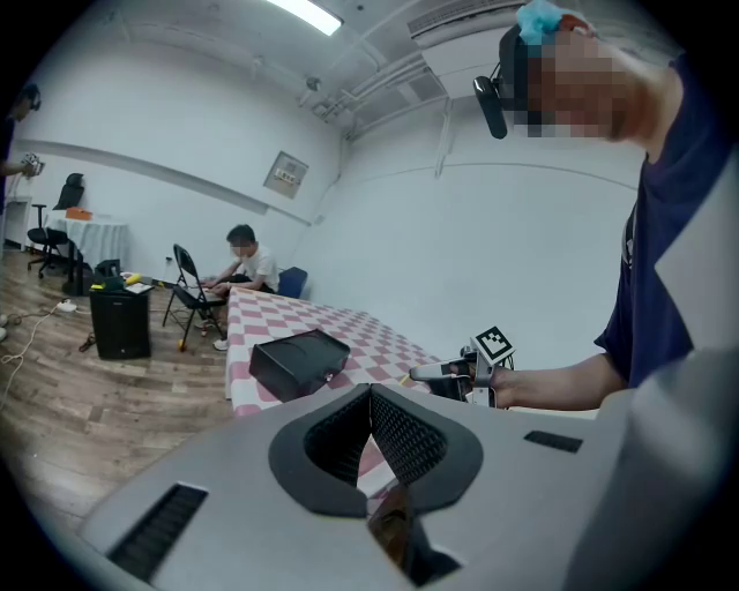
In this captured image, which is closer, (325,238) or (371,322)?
(371,322)

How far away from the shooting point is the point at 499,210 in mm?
855

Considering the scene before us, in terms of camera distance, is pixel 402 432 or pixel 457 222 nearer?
pixel 402 432

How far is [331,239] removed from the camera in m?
2.05

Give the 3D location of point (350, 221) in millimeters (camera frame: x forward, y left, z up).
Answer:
(1857, 203, 847)

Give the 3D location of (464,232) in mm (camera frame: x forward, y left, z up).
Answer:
(997, -615, 409)

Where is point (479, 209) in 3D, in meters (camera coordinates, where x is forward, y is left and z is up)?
(0.940, -0.712, 0.559)

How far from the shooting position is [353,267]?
167.2 centimetres

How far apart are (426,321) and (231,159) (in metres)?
2.77

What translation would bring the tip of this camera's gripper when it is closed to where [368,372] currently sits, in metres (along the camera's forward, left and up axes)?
(0.461, 0.007, -0.208)

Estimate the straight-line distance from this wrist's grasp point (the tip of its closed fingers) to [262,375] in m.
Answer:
0.34

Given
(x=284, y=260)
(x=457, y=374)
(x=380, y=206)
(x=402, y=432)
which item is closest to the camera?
(x=402, y=432)

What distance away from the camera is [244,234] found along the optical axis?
1219 millimetres

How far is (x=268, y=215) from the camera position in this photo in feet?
6.75

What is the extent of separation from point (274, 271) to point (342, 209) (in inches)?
43.82

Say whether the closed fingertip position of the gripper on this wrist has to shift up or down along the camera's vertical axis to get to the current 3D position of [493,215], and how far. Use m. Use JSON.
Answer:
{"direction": "up", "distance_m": 0.553}

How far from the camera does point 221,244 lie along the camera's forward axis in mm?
1830

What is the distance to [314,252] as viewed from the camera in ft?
7.53

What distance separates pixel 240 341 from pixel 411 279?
1063mm

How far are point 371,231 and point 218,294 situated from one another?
146.7 centimetres

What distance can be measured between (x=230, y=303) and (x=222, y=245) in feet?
6.38

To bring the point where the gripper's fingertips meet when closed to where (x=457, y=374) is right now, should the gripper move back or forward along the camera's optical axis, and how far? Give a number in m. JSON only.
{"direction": "forward", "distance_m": 0.158}

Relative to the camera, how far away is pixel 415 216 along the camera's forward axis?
1.28m

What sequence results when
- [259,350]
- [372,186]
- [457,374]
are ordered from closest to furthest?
[457,374] < [259,350] < [372,186]

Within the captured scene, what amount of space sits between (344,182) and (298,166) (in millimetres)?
700

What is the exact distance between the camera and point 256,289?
1471 mm
